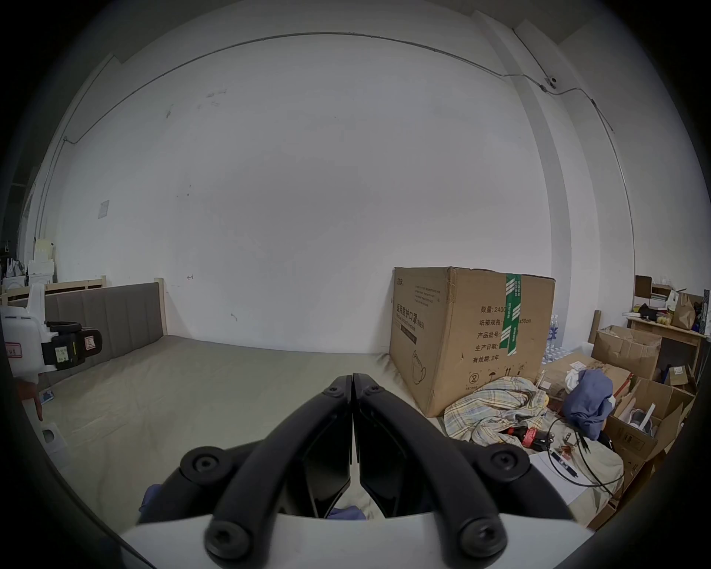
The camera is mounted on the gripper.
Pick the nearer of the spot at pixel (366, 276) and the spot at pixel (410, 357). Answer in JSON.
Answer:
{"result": "spot at pixel (410, 357)"}
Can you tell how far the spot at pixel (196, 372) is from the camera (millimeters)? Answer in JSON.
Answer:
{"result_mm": 702}
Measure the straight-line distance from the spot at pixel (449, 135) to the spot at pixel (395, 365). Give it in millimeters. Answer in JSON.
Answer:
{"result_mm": 1527}
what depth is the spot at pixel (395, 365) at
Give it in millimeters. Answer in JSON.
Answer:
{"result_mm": 1034}
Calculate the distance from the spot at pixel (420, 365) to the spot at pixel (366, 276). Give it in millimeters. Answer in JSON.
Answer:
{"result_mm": 588}
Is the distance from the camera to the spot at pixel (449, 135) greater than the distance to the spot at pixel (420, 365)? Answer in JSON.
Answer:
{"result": true}
